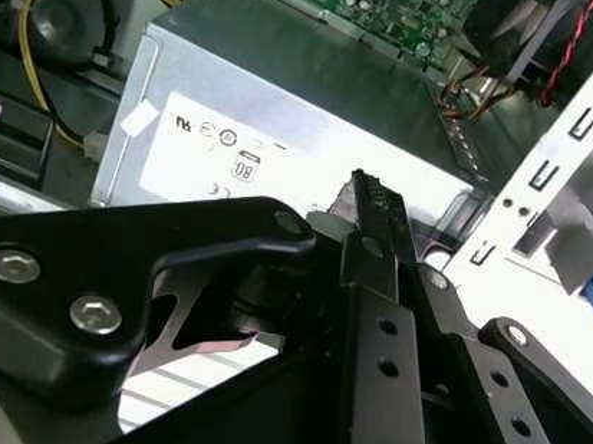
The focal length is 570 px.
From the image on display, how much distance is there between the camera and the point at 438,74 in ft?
1.11

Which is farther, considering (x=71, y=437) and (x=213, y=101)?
(x=213, y=101)

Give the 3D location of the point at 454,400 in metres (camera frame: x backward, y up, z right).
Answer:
(-0.090, -0.029, 0.026)

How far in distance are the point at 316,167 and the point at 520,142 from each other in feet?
0.31

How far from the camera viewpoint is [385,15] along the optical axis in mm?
322

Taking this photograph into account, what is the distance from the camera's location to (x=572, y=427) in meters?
0.09

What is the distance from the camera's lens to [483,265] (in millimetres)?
218

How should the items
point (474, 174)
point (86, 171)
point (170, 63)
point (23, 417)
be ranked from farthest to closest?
point (86, 171) > point (474, 174) > point (170, 63) > point (23, 417)

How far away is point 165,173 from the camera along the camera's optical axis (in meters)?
0.23

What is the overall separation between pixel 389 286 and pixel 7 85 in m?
0.28

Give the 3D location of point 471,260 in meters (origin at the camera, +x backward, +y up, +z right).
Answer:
(-0.217, -0.015, 0.068)

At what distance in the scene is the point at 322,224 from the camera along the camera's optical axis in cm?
13.0

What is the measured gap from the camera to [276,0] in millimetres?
332

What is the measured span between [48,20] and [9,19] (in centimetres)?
2.0

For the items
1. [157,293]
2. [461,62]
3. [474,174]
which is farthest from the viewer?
[461,62]

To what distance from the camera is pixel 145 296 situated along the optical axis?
3.17 inches

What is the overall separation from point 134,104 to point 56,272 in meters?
0.14

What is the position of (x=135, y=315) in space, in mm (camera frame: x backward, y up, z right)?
(-77, -13, -21)

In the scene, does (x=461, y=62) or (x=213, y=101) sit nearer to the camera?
(x=213, y=101)

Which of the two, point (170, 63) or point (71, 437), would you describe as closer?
point (71, 437)

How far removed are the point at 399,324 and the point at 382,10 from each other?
26.6 cm

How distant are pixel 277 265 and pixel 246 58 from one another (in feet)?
0.42

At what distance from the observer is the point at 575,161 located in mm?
192
